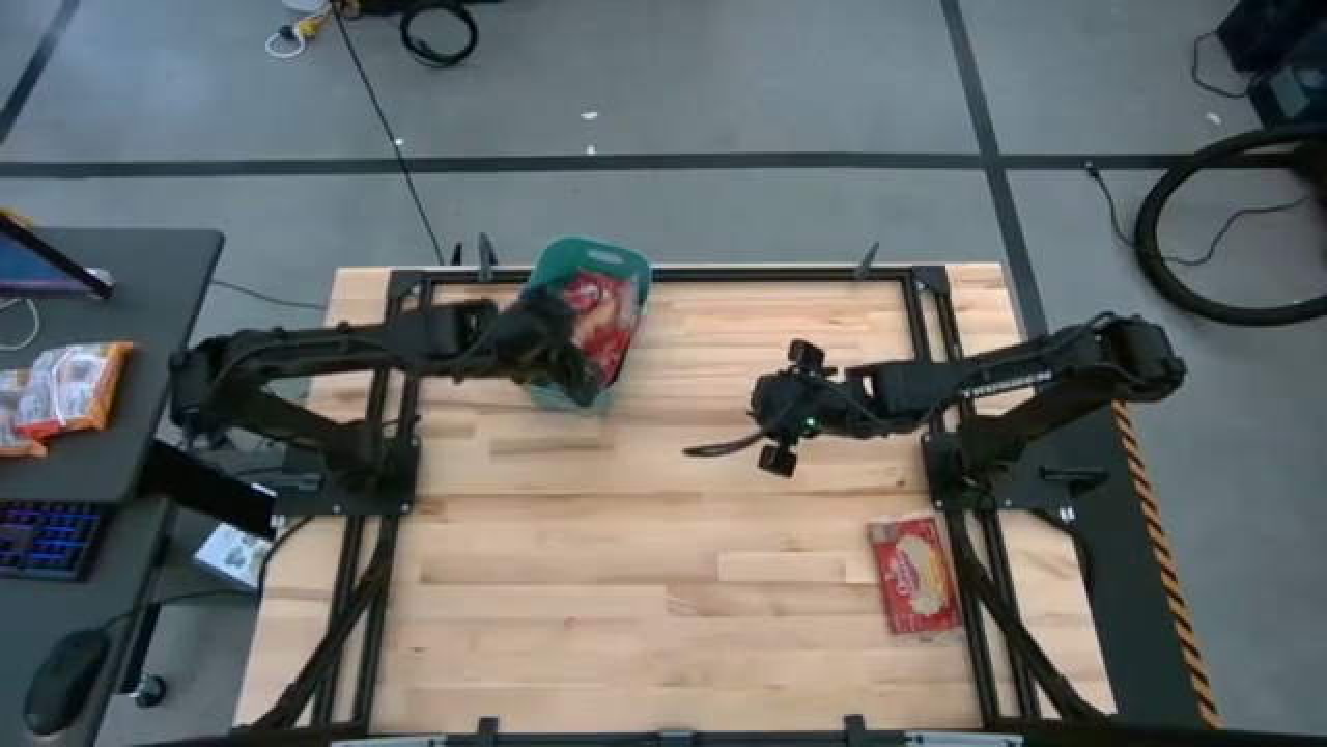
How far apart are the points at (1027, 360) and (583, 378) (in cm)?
49.5
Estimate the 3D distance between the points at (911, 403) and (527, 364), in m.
0.44
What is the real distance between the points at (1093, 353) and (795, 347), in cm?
34.1
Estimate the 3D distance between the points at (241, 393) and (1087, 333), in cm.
86.5
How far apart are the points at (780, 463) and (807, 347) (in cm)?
15.9
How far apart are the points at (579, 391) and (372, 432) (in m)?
0.33
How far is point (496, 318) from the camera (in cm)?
72.8
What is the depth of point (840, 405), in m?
0.76
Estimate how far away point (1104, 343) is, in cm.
72.4
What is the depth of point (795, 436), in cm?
89.8
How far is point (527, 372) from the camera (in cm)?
80.2
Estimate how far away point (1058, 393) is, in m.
0.79
